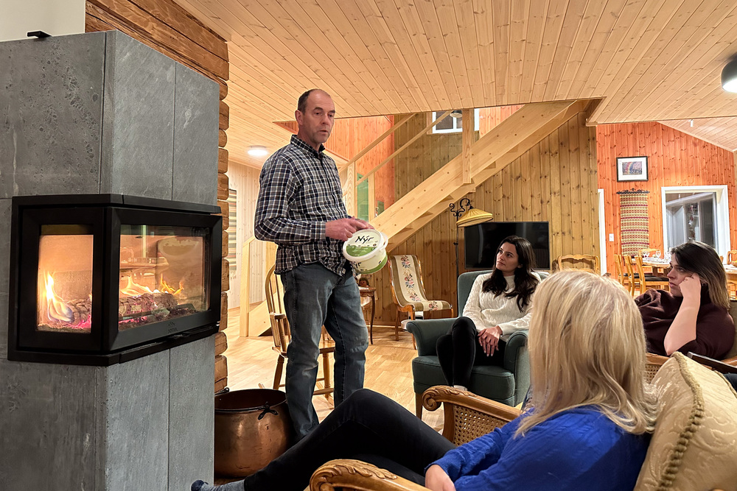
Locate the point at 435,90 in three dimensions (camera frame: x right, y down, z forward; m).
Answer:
(0.56, -1.29, 4.18)

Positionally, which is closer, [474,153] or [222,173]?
[222,173]

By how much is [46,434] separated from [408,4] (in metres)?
2.58

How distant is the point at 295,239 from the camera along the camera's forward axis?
2.06 metres

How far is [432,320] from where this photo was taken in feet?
9.88

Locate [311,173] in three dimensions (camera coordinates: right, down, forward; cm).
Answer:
(-25, -31, 218)

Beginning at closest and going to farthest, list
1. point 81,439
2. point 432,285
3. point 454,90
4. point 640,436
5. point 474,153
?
point 640,436, point 81,439, point 454,90, point 474,153, point 432,285

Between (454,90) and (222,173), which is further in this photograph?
(454,90)

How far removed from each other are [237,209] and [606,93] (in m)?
5.90

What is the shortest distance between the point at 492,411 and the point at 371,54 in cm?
266

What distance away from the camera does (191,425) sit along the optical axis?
6.11ft

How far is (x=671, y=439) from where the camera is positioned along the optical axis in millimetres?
791

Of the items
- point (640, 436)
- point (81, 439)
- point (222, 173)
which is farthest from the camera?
point (222, 173)

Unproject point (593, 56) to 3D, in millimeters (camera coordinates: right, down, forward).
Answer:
(1594, -1341, 3555)

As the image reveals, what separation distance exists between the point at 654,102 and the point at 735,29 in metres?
1.60

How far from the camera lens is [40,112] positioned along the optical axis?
154 centimetres

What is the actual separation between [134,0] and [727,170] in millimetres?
10514

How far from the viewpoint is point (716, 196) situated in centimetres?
955

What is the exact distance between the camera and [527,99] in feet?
14.7

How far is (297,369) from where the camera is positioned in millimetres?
2098

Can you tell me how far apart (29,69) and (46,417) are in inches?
41.8

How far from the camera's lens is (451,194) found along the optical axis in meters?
5.91
